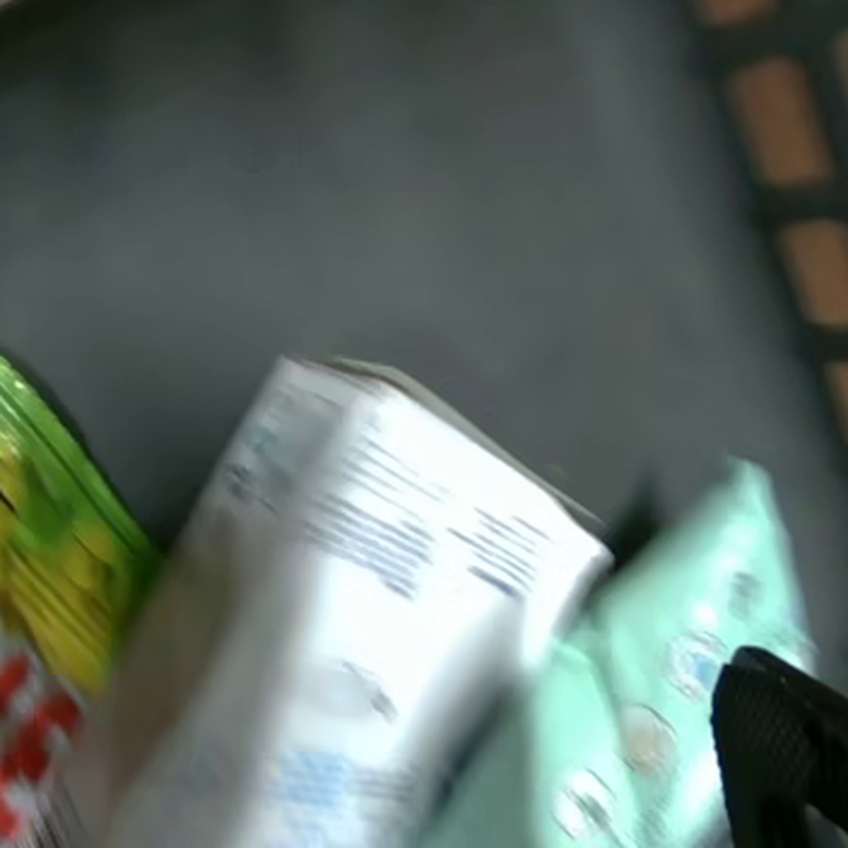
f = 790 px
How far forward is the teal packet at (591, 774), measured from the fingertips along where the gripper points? 3.0 cm along the approach axis.
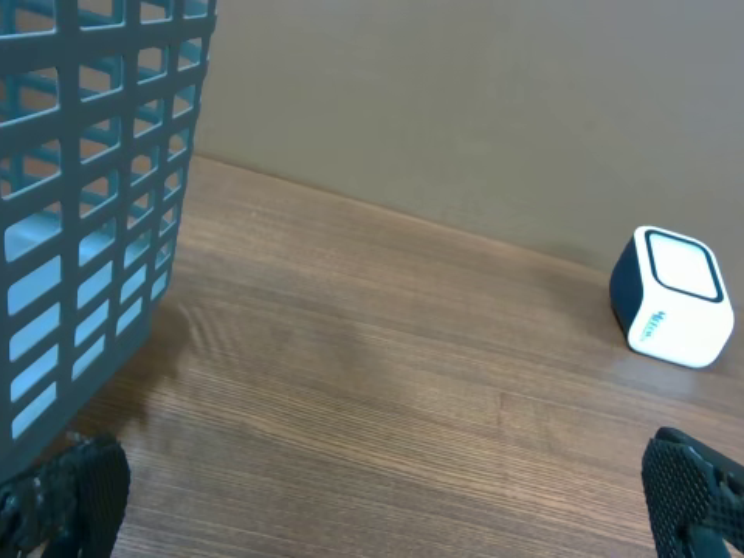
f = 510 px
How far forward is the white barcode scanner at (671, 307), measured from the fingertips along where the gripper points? 32.7 cm along the approach axis.
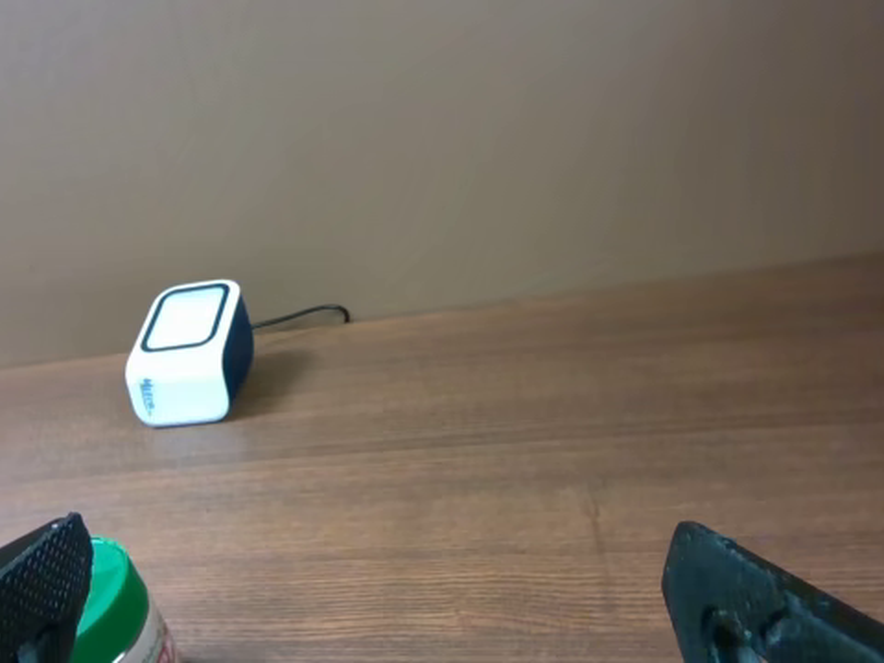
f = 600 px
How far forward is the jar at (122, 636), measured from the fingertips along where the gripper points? 8.7 cm along the approach axis.
